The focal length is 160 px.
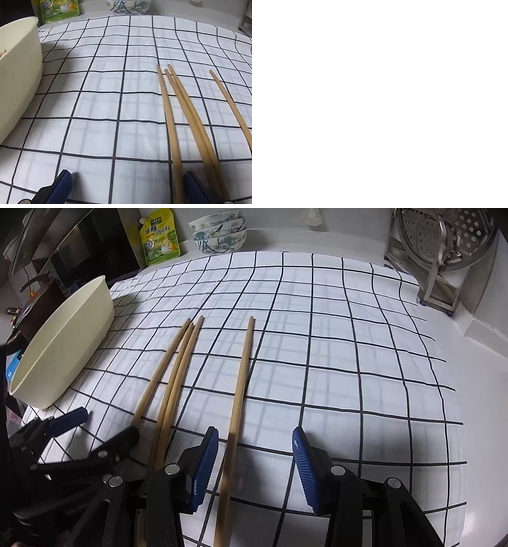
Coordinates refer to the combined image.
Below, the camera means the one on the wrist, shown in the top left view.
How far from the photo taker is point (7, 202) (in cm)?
8.8

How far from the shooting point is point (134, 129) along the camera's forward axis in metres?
0.141

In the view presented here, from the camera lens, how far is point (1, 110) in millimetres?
112

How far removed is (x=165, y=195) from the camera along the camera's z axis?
0.327 ft

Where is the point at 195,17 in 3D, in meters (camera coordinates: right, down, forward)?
(0.215, -0.281, 0.419)

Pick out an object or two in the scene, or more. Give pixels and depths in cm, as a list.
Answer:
- checked cloth [102,86]: 18.3 cm

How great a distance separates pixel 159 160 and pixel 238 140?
9.2cm

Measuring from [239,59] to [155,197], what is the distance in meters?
0.299

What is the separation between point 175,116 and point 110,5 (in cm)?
32.0

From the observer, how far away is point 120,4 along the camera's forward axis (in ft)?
1.040

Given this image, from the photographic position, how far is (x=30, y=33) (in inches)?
5.23

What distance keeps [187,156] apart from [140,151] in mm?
41

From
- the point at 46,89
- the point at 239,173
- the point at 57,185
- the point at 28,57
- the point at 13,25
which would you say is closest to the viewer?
the point at 57,185

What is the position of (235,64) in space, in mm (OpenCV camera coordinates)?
(194, -78, 231)

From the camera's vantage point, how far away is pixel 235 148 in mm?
123

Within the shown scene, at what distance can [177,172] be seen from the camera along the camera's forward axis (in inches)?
4.42

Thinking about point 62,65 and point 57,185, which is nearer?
point 57,185

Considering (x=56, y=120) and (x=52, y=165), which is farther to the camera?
(x=56, y=120)
